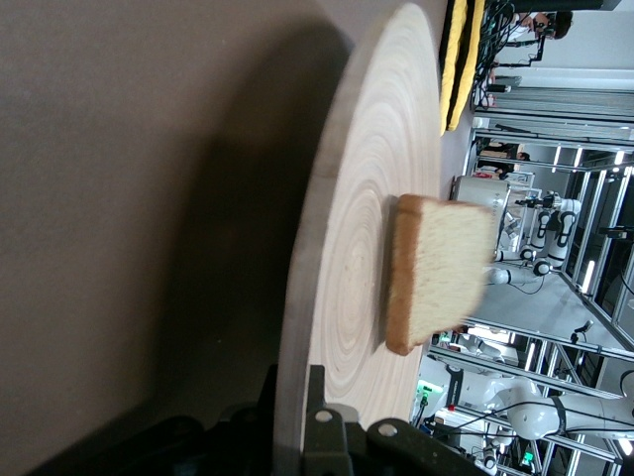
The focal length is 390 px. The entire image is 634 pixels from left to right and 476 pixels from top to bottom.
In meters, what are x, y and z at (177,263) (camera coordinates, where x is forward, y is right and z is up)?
(0.115, -0.043, -0.006)

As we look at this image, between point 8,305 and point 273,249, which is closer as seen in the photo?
point 8,305

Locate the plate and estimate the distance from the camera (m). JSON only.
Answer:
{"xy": [363, 197], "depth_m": 0.204}

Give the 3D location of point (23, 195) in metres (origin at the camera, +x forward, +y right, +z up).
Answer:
(0.071, -0.055, 0.009)

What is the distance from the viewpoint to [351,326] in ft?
0.69

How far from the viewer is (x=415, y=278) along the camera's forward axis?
0.25 m

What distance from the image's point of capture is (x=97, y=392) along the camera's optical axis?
0.10 meters

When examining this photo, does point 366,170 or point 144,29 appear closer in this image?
point 144,29

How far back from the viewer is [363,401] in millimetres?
239

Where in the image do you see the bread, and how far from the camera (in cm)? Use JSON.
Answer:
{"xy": [442, 274], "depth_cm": 27.8}

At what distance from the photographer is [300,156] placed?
0.595 feet

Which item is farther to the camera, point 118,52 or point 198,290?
point 198,290

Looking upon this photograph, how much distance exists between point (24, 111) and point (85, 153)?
1.3 centimetres

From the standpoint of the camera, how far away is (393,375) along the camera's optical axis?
0.30 m

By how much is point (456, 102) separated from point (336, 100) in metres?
0.55

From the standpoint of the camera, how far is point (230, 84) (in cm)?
12.1

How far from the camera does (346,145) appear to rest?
4.28 inches

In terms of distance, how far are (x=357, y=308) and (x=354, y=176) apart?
0.08 metres

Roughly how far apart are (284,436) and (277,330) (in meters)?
0.10
